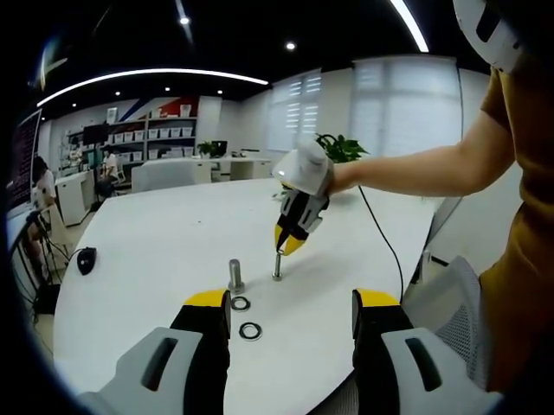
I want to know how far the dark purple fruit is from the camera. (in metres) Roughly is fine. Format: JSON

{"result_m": null}

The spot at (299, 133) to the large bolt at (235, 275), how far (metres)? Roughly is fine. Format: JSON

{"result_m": 3.31}

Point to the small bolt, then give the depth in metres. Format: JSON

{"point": [277, 265], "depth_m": 0.35}

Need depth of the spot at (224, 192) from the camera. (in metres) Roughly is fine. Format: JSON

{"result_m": 0.96}

